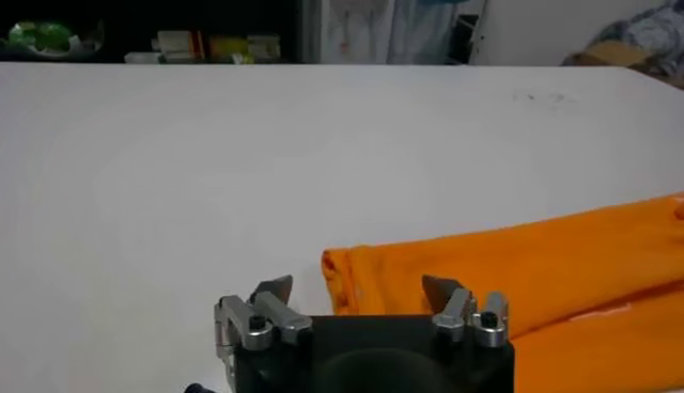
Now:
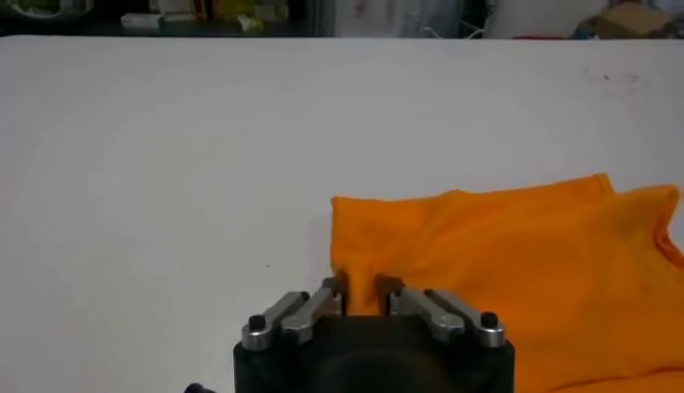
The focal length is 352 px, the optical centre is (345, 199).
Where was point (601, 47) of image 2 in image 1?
[538, 71]
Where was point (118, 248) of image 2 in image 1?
[14, 225]
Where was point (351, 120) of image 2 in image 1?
[267, 129]
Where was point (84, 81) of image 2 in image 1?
[40, 97]
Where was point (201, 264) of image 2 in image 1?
[83, 238]
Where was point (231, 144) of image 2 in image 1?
[150, 148]
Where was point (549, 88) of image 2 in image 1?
[472, 104]
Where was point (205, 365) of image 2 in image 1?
[52, 316]
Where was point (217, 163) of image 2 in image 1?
[131, 162]
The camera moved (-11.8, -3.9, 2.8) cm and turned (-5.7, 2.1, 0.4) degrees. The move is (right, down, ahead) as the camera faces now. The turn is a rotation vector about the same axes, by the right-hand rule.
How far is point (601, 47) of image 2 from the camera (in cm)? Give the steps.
In image 1: (538, 71)
Lens distortion: small
Corrected for the turn = (538, 71) rotated by (5.7, -2.1, -0.4) degrees = (528, 31)
Parallax in x = 528 − 601 = -73 px
Pixels from centre = 528 − 345 = 183 px
Depth = (focal length × move right − pixels from centre × move ahead) ÷ parallax = (352 × (-11.8) − 183 × 2.8) ÷ (-73) = (-4153.6 − 512.4) ÷ (-73) = -4666 ÷ (-73) = 63.9 cm
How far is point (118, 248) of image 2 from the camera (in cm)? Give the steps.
In image 1: (14, 225)
Lens distortion: small
Corrected for the turn = (14, 225) rotated by (5.7, -2.1, -0.4) degrees = (-10, 193)
Parallax in x = -10 − 118 = -128 px
Pixels from centre = -10 − 345 = -355 px
Depth = (focal length × move right − pixels from centre × move ahead) ÷ parallax = (352 × (-11.8) − (-355) × 2.8) ÷ (-128) = (-4153.6 − (-994)) ÷ (-128) = -3159.6 ÷ (-128) = 24.7 cm
